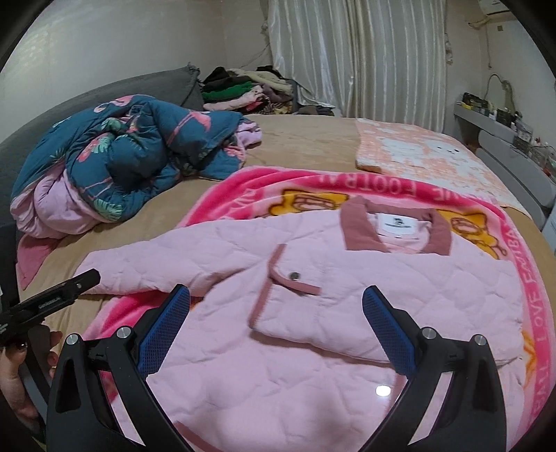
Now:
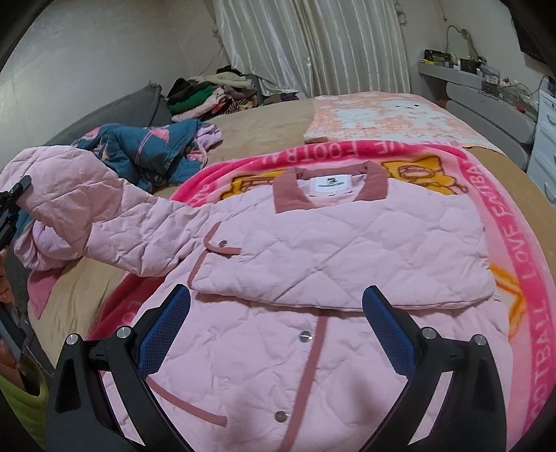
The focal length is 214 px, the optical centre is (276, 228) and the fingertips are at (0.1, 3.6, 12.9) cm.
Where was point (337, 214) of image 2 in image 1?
[416, 265]
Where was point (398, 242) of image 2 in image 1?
[466, 303]
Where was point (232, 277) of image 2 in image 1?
[315, 325]
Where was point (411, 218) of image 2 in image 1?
[476, 280]
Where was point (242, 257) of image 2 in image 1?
[322, 299]
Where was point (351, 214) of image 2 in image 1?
[428, 267]
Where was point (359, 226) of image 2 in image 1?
[437, 282]
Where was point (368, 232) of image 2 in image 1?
[445, 290]
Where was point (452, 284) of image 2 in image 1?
[500, 346]
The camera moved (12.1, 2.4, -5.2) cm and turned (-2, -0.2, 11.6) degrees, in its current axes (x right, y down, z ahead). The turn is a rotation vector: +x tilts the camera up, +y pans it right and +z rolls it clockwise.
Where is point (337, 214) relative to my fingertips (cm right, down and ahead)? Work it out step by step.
In image 1: (416, 265)
Lens distortion: too large to triangulate
Depth ≈ 31.3 cm
Right of the camera ≈ 9.1 cm
Down from the camera ≈ -2.1 cm
From the fingertips = (right, down, depth) - fingertips = (9.1, -2.1, 31.3) - (0.1, 3.6, 12.9) = (9.0, -5.7, 18.4) cm
Between the fingers? no
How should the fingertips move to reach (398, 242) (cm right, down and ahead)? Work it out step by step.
In image 1: (466, 303)
Lens distortion: too large to triangulate
Depth ≈ 24.6 cm
Right of the camera ≈ 15.8 cm
Down from the camera ≈ 1.9 cm
From the fingertips = (right, down, depth) - fingertips = (15.8, 1.9, 24.6) - (0.1, 3.6, 12.9) = (15.7, -1.7, 11.7) cm
Between the fingers? no
